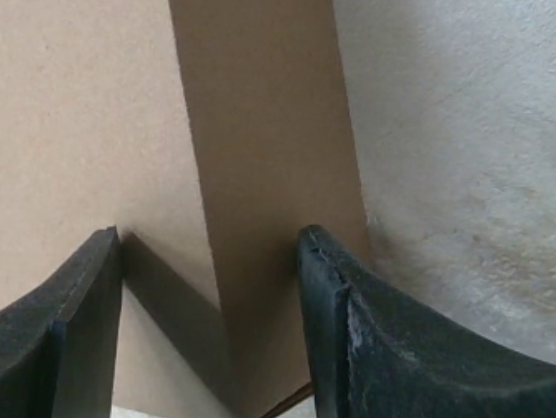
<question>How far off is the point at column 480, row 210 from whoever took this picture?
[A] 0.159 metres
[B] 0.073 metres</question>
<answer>[A]</answer>
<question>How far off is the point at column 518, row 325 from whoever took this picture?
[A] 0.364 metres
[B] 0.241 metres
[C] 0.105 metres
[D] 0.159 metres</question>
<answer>[D]</answer>
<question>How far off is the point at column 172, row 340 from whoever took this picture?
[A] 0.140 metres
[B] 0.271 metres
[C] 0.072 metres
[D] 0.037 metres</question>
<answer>[A]</answer>
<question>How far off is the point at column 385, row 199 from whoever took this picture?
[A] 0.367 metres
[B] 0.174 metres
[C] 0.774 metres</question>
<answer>[B]</answer>
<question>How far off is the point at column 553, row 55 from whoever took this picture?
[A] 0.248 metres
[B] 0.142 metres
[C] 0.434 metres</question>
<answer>[B]</answer>
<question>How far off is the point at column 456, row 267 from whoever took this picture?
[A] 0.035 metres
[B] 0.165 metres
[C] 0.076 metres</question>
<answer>[B]</answer>
